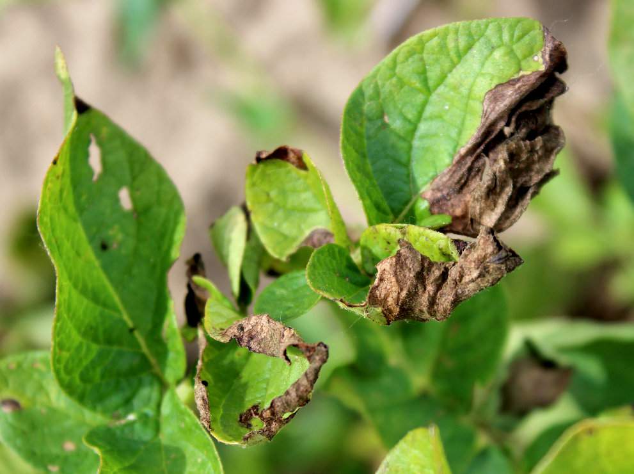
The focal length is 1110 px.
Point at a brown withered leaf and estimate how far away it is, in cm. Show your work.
Position in the image: (504, 151)
Opposite edges: (458, 232), (563, 47)
Size in pixels = √((563 - 458)² + (232 - 47)²) = 213 px
Real size ≈ 3.2 cm
Depth = focal length · real size / size in pixels = 1110 · 3.2 / 213 = 16.7 cm
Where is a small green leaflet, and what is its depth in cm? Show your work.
Position in the image: (112, 265)
Opposite edges: (58, 52), (125, 414)
Size in pixels = √((125 - 58)² + (414 - 52)²) = 368 px
Real size ≈ 6.1 cm
Depth = focal length · real size / size in pixels = 1110 · 6.1 / 368 = 18.4 cm
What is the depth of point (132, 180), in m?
0.19
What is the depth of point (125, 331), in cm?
18.7
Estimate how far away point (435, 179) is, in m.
0.17
